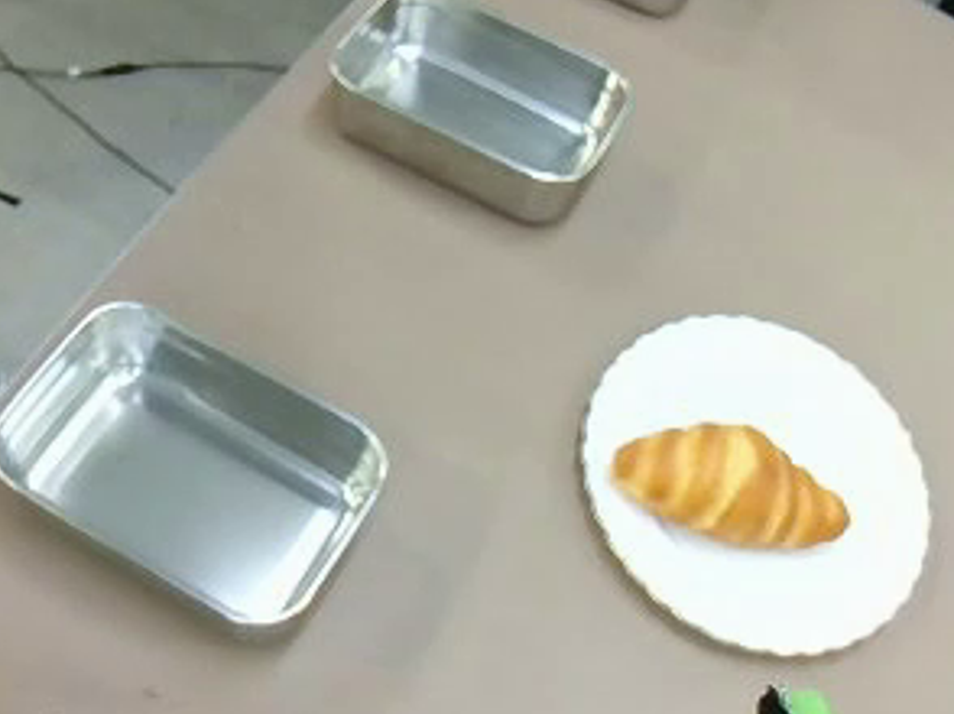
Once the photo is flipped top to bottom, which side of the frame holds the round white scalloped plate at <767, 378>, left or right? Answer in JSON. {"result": "right"}
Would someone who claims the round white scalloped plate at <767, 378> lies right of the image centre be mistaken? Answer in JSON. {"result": "no"}
